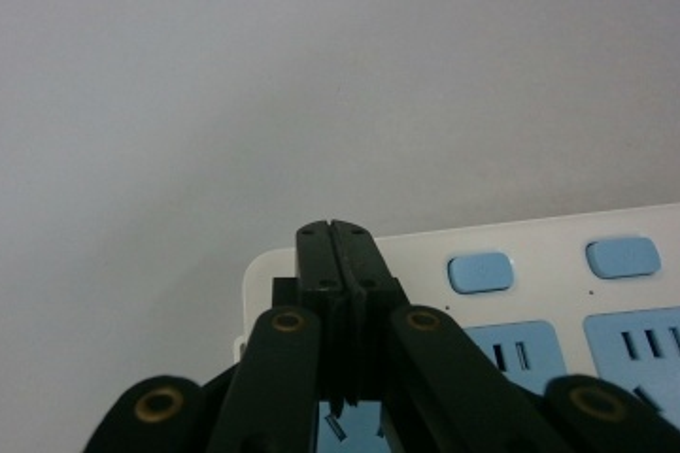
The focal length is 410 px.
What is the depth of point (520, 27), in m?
0.20
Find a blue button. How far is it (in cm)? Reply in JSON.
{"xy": [622, 257], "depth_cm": 12.5}
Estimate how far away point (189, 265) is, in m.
0.17
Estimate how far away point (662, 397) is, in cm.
11.3
